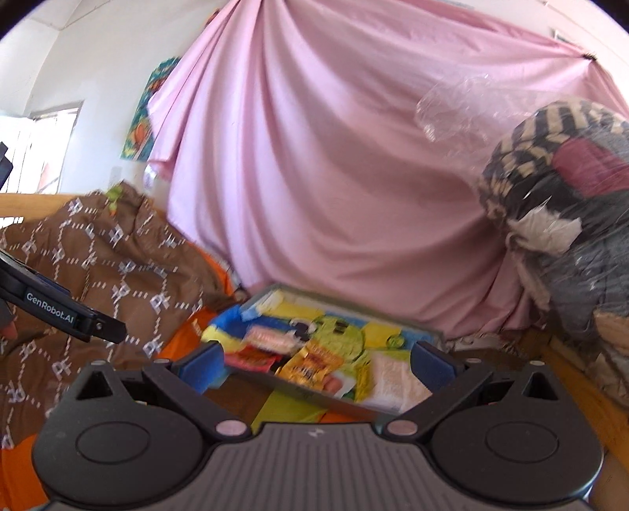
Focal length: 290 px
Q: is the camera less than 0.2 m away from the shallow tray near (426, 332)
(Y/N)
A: N
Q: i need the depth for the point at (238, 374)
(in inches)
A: 14.9 in
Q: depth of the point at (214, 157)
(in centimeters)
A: 58.7 cm
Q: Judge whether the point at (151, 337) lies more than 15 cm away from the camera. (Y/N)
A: Y
